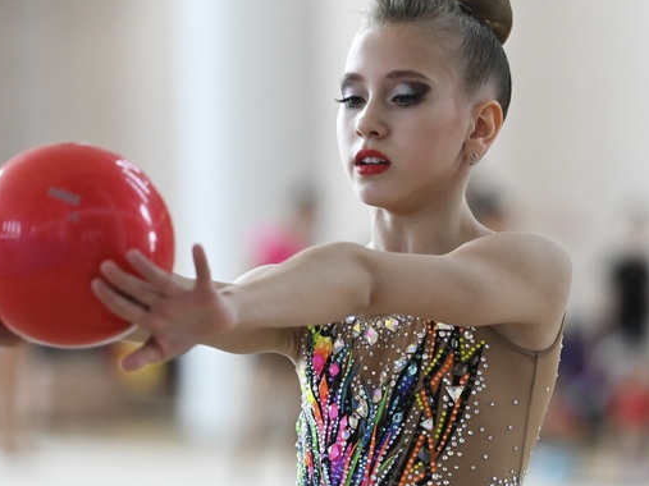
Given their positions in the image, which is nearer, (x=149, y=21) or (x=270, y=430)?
(x=270, y=430)

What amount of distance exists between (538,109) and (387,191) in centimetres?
1976

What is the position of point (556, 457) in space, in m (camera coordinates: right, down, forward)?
(1.58, 1.46, 15.43)

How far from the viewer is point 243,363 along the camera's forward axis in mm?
16907

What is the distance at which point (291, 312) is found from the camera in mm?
2650

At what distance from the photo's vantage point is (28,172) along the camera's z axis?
2846 millimetres

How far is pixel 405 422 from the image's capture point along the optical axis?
10.7 ft

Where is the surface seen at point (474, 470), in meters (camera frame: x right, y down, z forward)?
(0.22, 0.33, 3.29)

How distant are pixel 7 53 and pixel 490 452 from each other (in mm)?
25803

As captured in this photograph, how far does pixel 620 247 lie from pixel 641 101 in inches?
88.1

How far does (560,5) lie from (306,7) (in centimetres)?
468

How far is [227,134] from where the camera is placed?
1875 centimetres

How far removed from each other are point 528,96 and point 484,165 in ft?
8.02

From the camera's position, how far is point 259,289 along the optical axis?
262 cm

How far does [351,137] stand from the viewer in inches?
129

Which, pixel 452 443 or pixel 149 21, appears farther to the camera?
pixel 149 21

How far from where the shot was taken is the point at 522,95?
2262 cm

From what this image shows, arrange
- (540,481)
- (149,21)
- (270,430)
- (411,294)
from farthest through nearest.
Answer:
(149,21) > (270,430) > (540,481) > (411,294)

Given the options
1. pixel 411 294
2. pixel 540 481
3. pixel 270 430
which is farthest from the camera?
pixel 270 430

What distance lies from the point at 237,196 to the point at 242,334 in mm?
15288

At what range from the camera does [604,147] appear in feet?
75.1

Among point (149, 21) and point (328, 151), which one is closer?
point (328, 151)

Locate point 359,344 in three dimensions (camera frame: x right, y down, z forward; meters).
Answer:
(0.05, 0.15, 3.34)
